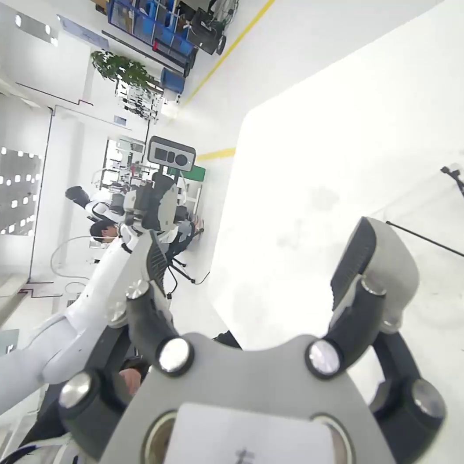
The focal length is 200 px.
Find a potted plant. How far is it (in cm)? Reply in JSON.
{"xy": [114, 67], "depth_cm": 431.0}
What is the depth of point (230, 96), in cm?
256.0
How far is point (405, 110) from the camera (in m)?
0.24
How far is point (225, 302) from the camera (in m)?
0.51
